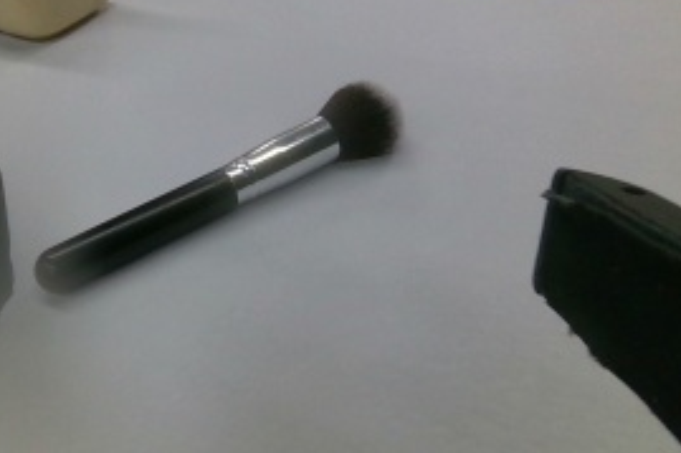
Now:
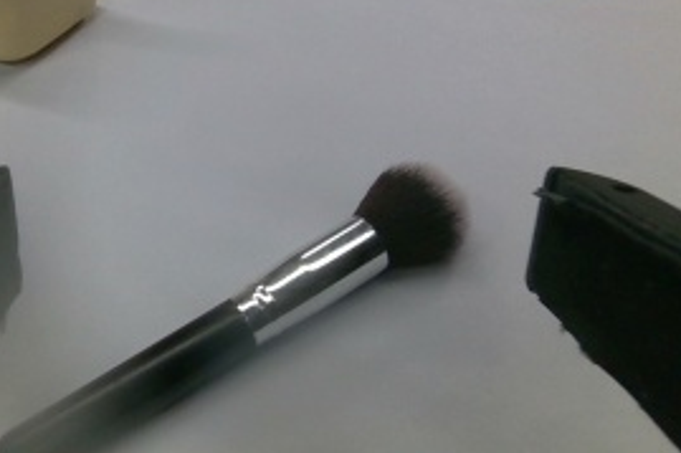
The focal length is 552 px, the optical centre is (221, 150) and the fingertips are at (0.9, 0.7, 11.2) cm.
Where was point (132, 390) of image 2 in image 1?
[142, 225]
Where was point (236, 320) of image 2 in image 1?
[225, 182]
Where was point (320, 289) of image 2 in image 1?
[288, 164]
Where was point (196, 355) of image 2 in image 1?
[193, 204]
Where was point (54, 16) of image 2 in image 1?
[76, 1]
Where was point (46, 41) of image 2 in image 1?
[68, 23]
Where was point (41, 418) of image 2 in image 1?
[71, 242]
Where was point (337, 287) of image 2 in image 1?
[301, 164]
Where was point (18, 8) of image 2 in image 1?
out of view
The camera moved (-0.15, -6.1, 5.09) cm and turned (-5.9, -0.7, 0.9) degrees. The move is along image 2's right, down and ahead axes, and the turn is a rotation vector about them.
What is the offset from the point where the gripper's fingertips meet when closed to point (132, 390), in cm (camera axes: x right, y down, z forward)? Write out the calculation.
Same point in image 1: (142, 225)
Lens distortion: small
Corrected for the turn = (142, 225) rotated by (5.9, 0.7, -0.9) degrees = (150, 169)
Disparity in y = 169 - 390 = -221 px
Pixels from centre = 169 - 150 = 19 px
Depth = (focal length * move down - pixels from centre * move ahead) / disparity = (552 * (-6.1) - 19 * 5.09) / (-221) = (-3367.2 - 96.71) / (-221) = -3463.91 / (-221) = 15.7 cm
Right of the camera = (x - centre x) * depth / focal length = (132 - 221) * 15.7 / 552 = -2.5 cm
Down from the camera = (y - centre y) * depth / focal length = (390 - 150) * 15.7 / 552 = 6.8 cm
Offset = (right, down, depth) - fingertips = (-2.5, 6.8, 15.7) - (0.9, 0.7, 11.2) = (-3.4, 6.1, 4.5) cm
Is that point where the fingertips would close? no
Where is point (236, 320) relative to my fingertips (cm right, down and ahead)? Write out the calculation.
Same point in image 1: (225, 182)
Lens distortion: small
Corrected for the turn = (225, 182) rotated by (5.9, 0.7, -0.9) degrees = (232, 125)
Disparity in y = 125 - 320 = -195 px
Pixels from centre = 125 - 150 = -25 px
Depth = (focal length * move down - pixels from centre * move ahead) / disparity = (552 * (-6.1) - (-25) * 5.09) / (-195) = (-3367.2 - (-127.25)) / (-195) = -3239.95 / (-195) = 16.6 cm
Right of the camera = (x - centre x) * depth / focal length = (236 - 221) * 16.6 / 552 = 0.5 cm
Down from the camera = (y - centre y) * depth / focal length = (320 - 150) * 16.6 / 552 = 5.1 cm
Offset = (right, down, depth) - fingertips = (0.5, 5.1, 16.6) - (0.9, 0.7, 11.2) = (-0.4, 4.4, 5.4) cm
Is that point where the fingertips would close? no
